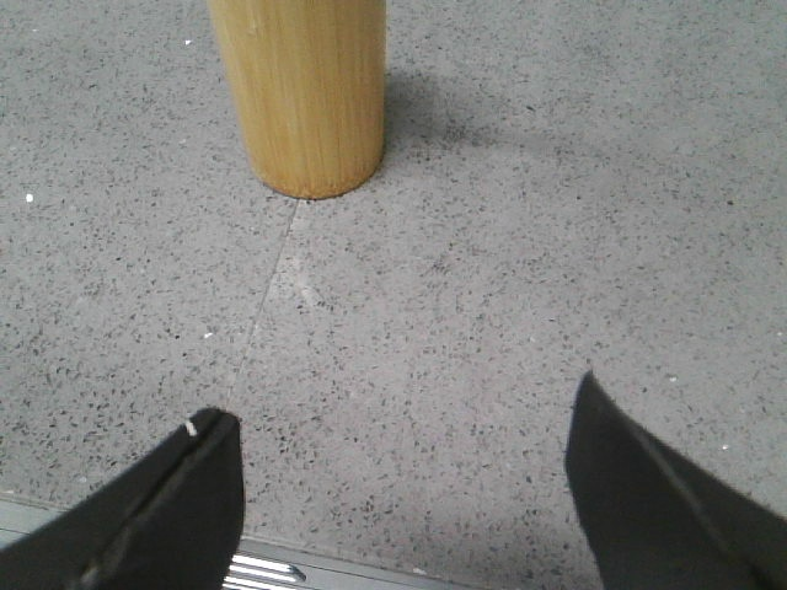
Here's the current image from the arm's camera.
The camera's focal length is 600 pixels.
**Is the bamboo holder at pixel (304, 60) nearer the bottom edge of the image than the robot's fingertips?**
no

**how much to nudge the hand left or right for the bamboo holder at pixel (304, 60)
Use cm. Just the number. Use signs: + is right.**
-4.1

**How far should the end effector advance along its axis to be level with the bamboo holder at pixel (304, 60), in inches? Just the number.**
7.2

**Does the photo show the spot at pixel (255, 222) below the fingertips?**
no

